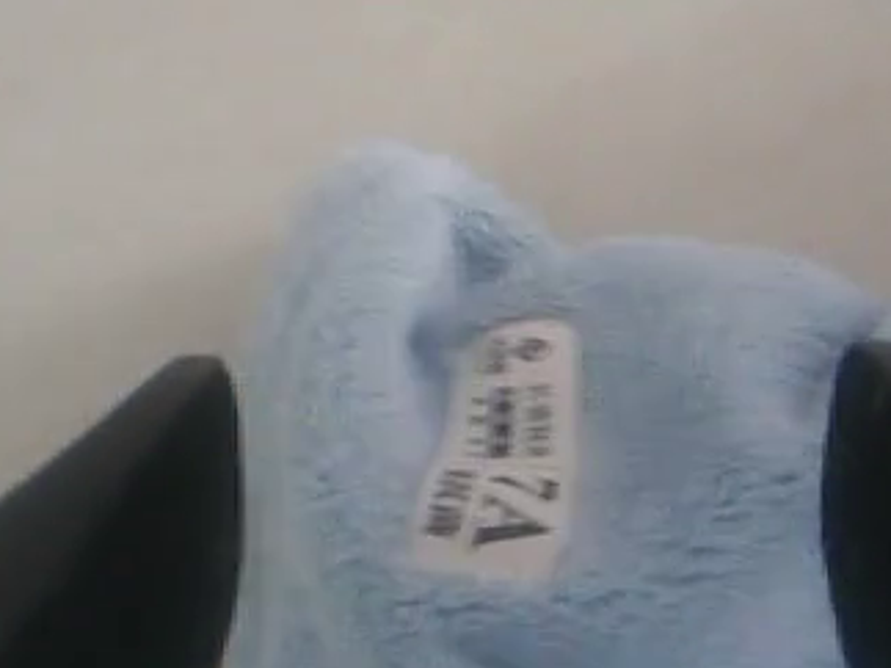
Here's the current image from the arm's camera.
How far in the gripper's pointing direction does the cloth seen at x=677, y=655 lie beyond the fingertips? Around 4.3cm
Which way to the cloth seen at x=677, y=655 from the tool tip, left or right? Right
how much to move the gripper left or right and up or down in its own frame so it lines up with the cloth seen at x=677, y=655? 1.7cm right, 5.3cm down
